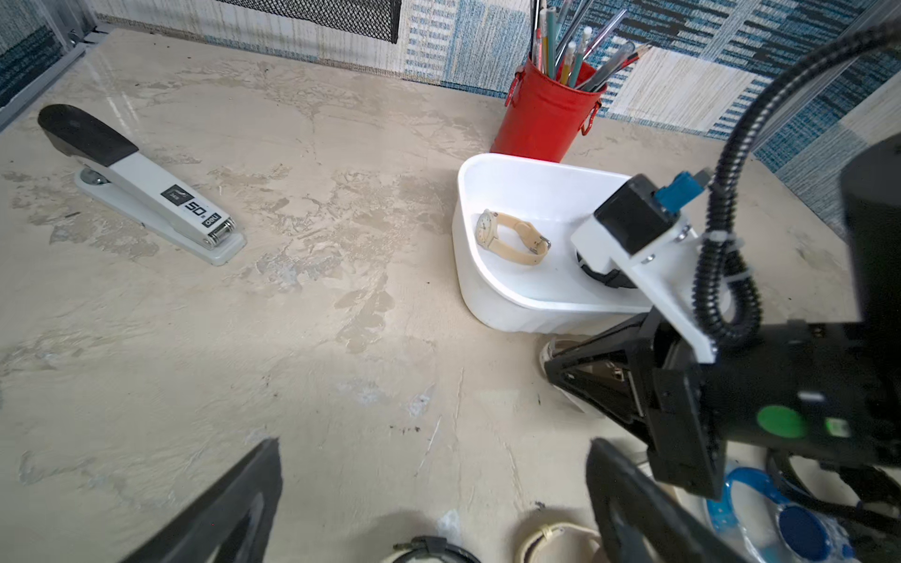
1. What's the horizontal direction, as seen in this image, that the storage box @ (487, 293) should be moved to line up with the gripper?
left
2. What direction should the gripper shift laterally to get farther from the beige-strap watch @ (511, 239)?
left
